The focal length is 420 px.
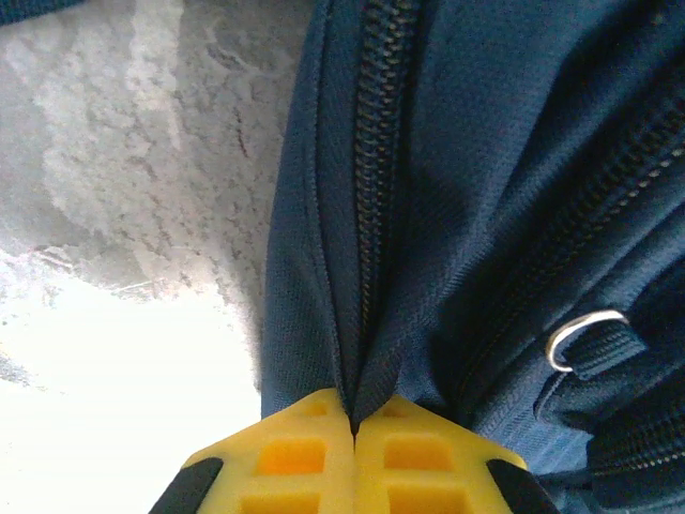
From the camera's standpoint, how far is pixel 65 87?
0.07 m

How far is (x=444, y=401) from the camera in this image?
0.327ft

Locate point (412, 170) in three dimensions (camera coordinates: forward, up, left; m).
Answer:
(0.074, 0.015, -0.013)

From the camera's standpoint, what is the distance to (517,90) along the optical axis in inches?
2.62

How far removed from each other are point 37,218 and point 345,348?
0.206ft

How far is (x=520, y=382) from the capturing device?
0.09 metres

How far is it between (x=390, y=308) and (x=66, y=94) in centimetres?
6.8

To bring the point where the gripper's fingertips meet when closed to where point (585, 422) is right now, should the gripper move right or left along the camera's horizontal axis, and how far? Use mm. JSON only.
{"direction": "right", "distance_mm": 57}

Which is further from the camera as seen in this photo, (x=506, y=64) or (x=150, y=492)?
(x=150, y=492)

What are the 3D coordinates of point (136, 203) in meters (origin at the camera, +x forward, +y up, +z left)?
(0.085, 0.011, 0.042)

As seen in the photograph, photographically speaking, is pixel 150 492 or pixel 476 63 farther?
pixel 150 492

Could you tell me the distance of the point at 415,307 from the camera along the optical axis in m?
0.07

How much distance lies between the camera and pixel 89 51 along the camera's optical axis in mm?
71

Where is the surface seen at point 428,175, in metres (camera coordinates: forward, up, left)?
(0.073, 0.014, -0.015)

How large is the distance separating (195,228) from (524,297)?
73 mm

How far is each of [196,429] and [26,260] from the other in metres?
0.07

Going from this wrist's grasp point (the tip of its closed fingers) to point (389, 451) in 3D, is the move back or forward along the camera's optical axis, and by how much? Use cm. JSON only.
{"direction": "back", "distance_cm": 2.4}

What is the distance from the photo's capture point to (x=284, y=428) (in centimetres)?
7.3

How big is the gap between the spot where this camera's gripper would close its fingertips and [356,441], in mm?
24

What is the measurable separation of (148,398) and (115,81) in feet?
0.25

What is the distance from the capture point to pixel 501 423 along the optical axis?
95 millimetres

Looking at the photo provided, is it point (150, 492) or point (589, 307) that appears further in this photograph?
point (150, 492)

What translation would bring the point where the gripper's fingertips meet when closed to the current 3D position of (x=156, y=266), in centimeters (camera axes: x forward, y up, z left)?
(0.0, 3.3, 4.3)

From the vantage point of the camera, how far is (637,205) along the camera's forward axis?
7.5 centimetres
